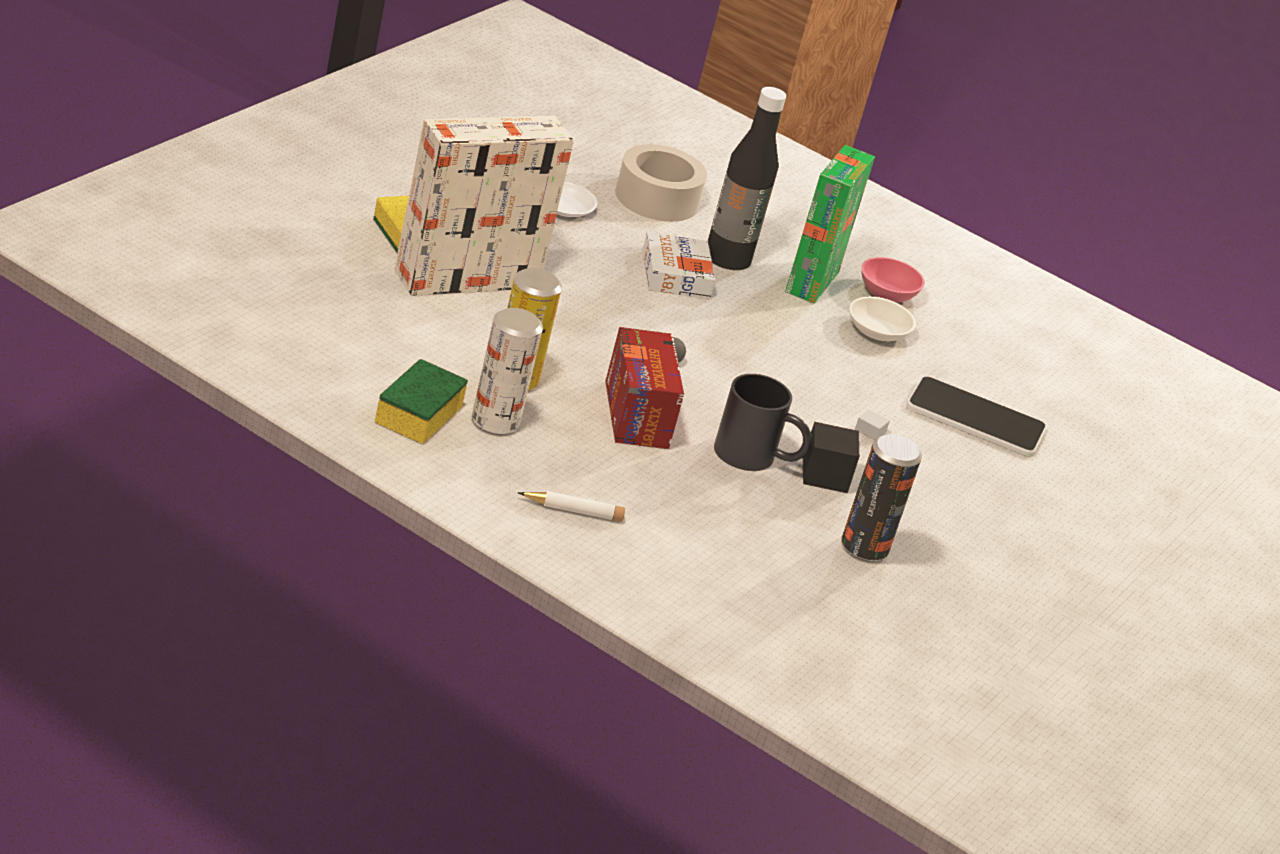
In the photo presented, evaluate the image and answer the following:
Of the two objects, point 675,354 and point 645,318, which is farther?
point 645,318

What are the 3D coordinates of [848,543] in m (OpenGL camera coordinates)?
(0.220, -0.123, -2.745)

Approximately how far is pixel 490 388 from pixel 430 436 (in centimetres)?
8.1

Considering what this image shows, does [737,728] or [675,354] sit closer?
[737,728]

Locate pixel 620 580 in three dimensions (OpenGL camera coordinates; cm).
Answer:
(-2.0, -15.5, -262.7)

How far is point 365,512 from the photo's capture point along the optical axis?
3.755m

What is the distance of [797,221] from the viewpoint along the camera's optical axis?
332.3 cm

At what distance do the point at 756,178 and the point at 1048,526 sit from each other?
22.24 inches

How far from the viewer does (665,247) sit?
3138 mm

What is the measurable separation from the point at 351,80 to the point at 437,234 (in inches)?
20.07

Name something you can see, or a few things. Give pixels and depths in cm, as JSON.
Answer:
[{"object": "bowl", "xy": [881, 318], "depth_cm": 315.9}]

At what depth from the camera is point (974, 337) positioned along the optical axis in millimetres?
3181

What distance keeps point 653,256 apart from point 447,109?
41.8cm

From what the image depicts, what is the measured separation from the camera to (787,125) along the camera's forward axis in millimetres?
4238

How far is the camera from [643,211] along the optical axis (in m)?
3.242

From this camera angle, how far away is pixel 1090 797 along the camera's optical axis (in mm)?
2510

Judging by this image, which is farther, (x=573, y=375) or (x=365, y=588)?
(x=365, y=588)

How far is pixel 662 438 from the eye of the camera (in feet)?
9.276
